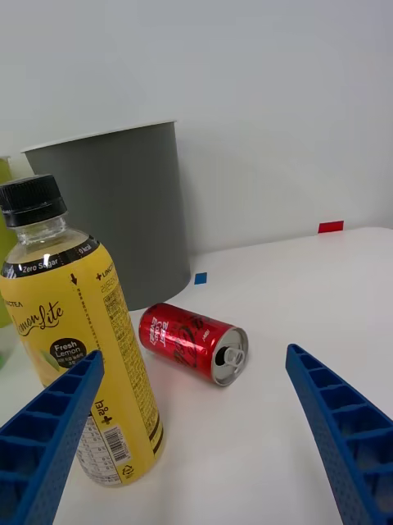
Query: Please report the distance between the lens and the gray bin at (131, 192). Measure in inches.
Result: Roughly 15.0 inches
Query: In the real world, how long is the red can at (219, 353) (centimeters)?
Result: Roughly 11.2 centimeters
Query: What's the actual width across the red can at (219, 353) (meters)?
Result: Roughly 0.047 meters
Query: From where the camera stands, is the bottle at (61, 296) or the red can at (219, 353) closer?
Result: The bottle
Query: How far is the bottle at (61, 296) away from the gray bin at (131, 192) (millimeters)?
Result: Roughly 243 millimeters
